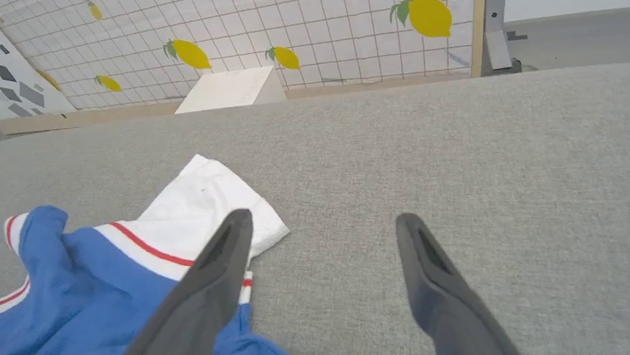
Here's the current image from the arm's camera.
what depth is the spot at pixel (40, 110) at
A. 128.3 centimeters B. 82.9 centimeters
A.
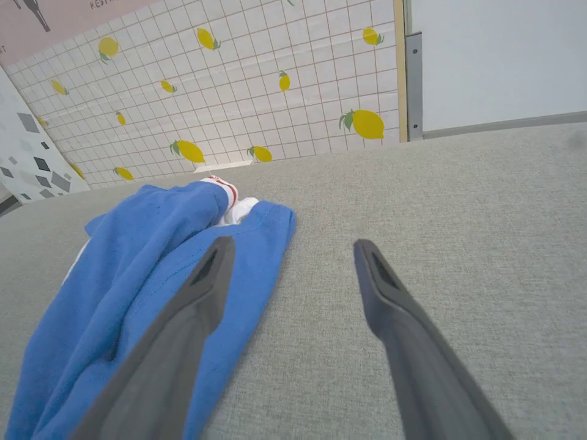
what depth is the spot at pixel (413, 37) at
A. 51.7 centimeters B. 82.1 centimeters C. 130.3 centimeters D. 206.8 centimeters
B.
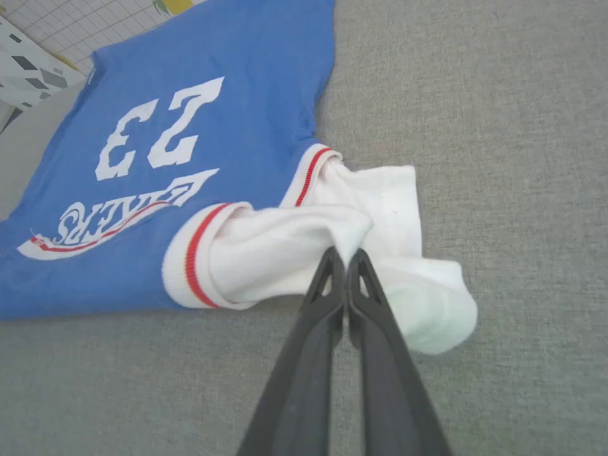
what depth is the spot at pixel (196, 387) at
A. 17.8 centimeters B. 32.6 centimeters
A.
